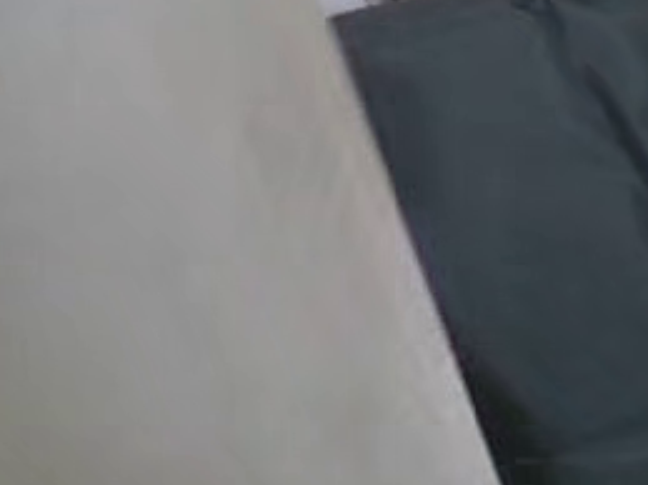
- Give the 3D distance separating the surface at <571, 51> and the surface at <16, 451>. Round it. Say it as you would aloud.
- Thirty centimetres.
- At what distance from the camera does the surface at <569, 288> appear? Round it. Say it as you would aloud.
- Twenty-seven centimetres.
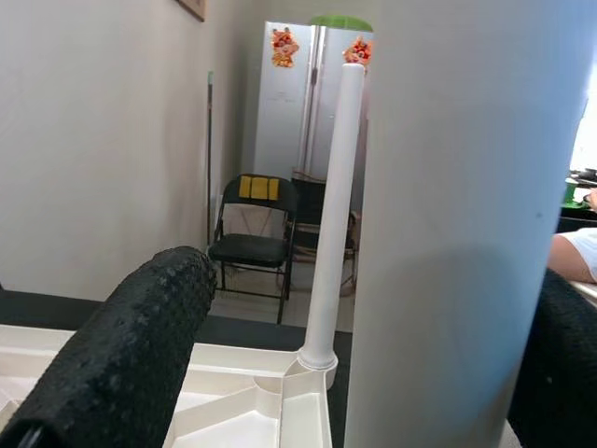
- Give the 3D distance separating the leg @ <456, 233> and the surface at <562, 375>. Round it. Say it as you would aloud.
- Three centimetres.
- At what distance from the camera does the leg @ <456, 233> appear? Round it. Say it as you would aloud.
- Six centimetres.
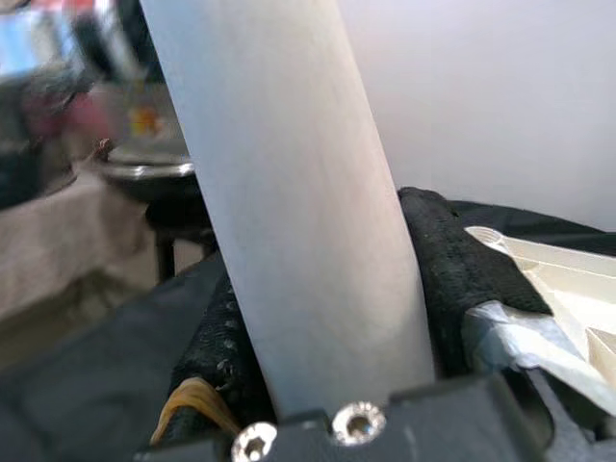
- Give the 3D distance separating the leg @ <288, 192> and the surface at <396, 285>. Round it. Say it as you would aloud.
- Two centimetres.
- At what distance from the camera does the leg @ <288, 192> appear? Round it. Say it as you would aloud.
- Six centimetres.
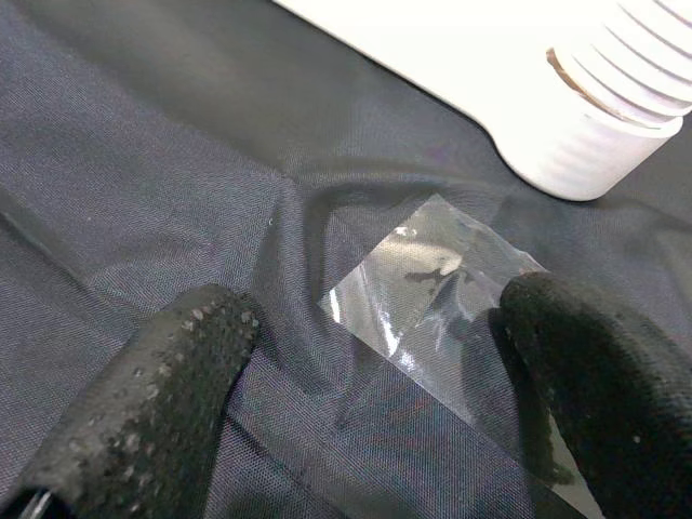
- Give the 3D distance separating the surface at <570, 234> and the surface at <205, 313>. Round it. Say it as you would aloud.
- Twelve centimetres.
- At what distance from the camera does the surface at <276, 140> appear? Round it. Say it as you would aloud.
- Thirteen centimetres.
